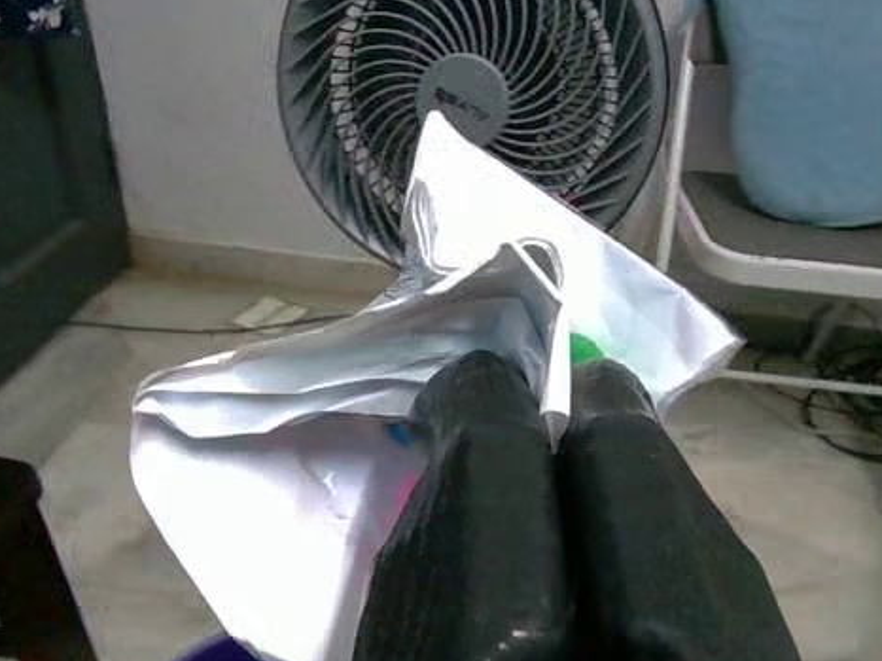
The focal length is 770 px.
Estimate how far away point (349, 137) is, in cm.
51.7
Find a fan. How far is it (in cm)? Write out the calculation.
Pixel: (510, 21)
Edges: (279, 85), (667, 85)
Apparent size = 667 − 279 = 388 px
Real size ≈ 24.5 cm
Depth = focal length × real size / apparent size = 770 × 24.5 / 388 = 48.6 cm
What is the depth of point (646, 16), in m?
0.456
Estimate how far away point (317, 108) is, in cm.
50.6
